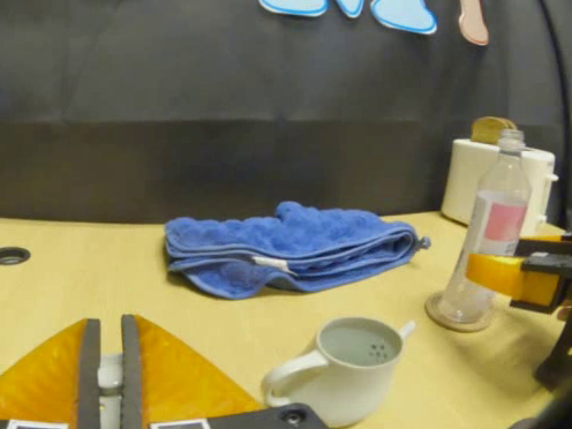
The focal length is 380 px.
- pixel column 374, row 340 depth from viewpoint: 0.259 m
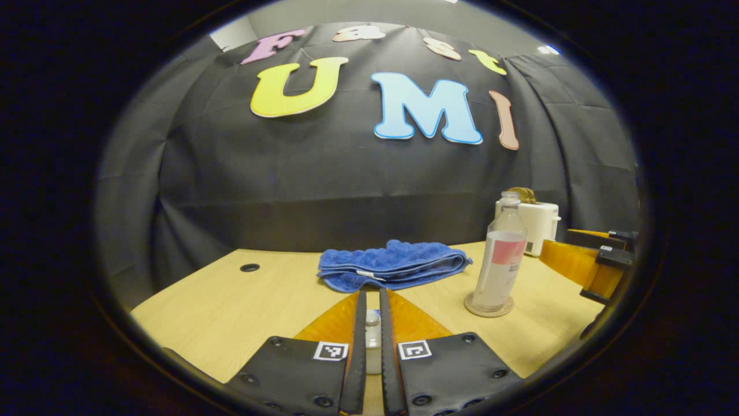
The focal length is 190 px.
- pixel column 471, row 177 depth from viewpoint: 0.532 m
